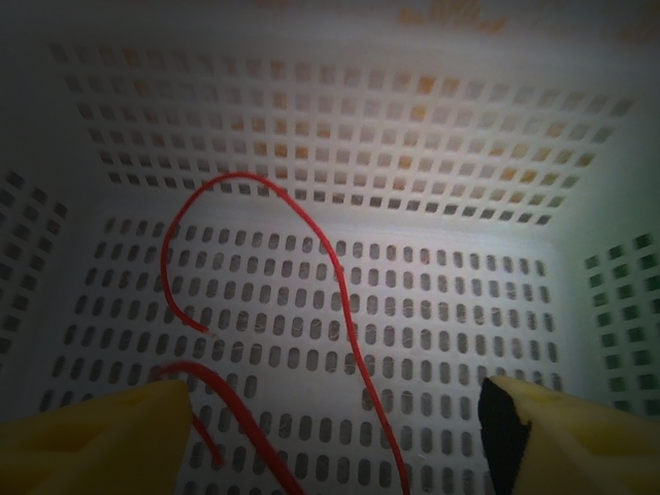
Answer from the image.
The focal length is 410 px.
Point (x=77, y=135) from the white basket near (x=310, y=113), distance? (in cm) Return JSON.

{"estimate_cm": 11.9}

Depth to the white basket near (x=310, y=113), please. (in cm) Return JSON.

{"estimate_cm": 18.8}

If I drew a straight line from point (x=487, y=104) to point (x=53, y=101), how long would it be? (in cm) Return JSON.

{"estimate_cm": 19.7}

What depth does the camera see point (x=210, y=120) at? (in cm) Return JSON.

{"estimate_cm": 19.5}

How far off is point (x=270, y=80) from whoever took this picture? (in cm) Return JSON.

{"estimate_cm": 17.6}

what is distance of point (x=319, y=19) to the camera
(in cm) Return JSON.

{"estimate_cm": 16.1}

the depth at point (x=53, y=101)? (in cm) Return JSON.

{"estimate_cm": 18.7}

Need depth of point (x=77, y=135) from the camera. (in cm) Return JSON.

{"estimate_cm": 20.3}

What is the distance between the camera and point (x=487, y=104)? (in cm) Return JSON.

{"estimate_cm": 17.6}

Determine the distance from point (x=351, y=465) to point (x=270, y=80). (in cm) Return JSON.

{"estimate_cm": 17.5}

